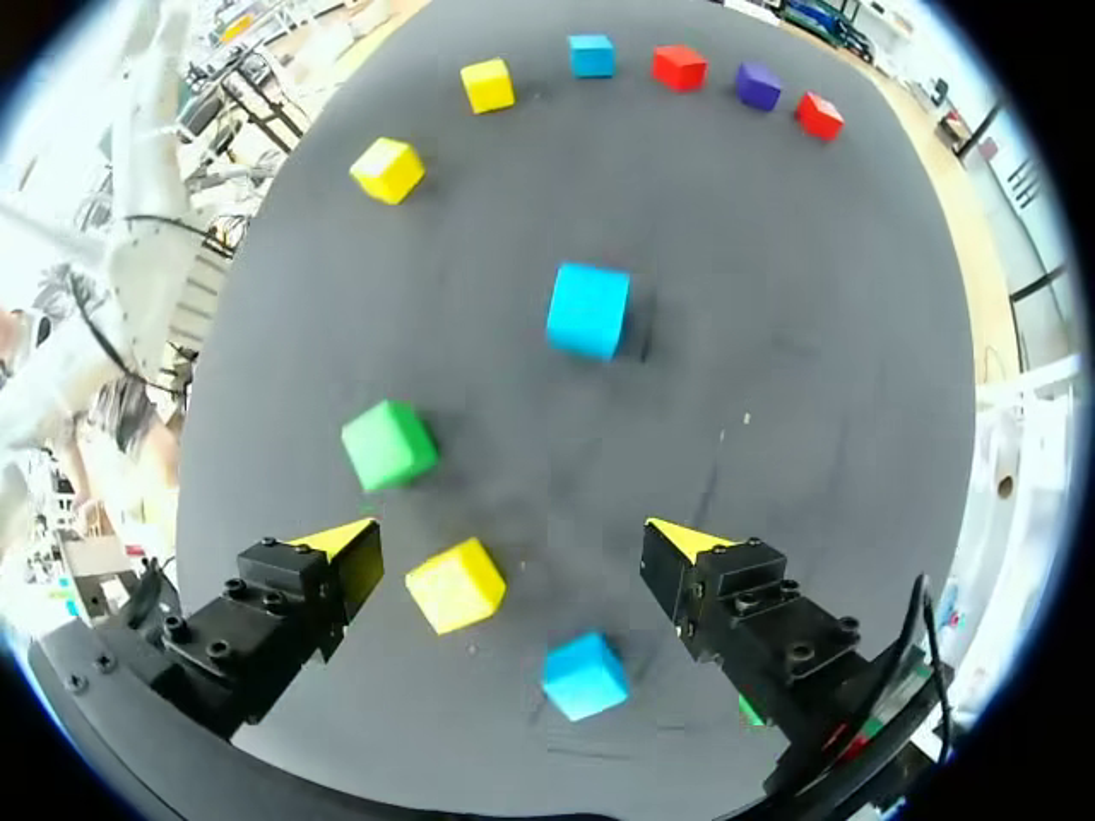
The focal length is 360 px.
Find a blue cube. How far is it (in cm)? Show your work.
Location: (587, 308)
Opposite edges: (551, 304), (624, 317)
Apparent size = sqrt((624 - 551)**2 + (317 - 304)**2) = 74 px
Actual size ~ 3.0 cm
Depth = focal length * actual size / apparent size = 360 * 3.0 / 74 = 14.6 cm
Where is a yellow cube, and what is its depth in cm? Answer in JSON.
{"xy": [457, 589], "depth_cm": 13.4}
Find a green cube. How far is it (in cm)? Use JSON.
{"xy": [389, 445], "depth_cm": 14.6}
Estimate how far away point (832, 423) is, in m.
0.145
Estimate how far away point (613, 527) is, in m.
0.157
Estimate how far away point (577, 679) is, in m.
0.122
